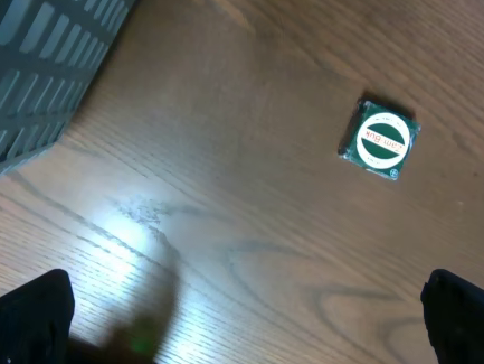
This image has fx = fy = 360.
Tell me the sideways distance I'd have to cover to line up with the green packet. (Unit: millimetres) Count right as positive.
+133
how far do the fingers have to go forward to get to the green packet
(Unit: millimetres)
263
